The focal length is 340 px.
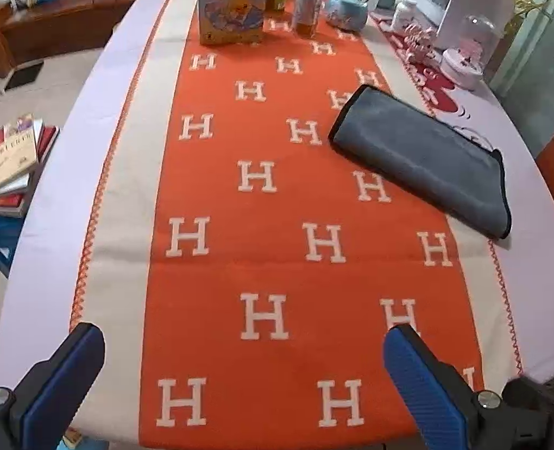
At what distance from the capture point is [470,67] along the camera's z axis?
59.7 cm

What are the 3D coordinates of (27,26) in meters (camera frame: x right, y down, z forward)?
(-1.601, -1.356, 1.456)

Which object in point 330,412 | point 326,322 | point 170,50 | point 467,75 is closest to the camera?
point 330,412

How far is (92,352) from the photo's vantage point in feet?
0.30

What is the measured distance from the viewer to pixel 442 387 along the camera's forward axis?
76mm

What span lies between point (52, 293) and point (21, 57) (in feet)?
7.94

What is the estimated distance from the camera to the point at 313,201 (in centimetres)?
39.9

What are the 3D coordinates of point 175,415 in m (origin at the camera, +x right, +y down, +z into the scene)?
(-0.088, 0.174, 0.258)

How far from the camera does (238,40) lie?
1.858 feet

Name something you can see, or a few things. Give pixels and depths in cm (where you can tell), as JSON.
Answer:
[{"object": "towel", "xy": [422, 158], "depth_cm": 45.3}, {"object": "pale lilac tablecloth", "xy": [536, 277]}, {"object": "blue cardboard box", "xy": [232, 0], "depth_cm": 49.0}]

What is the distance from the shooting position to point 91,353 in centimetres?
9.1

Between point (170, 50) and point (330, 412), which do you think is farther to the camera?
point (170, 50)

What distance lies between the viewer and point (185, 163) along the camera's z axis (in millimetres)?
406

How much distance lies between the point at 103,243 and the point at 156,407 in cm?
18.6

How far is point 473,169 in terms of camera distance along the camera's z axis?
1.531 feet

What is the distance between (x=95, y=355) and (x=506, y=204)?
529mm

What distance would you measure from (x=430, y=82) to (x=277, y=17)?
1.192 feet

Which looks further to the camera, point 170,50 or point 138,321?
point 170,50
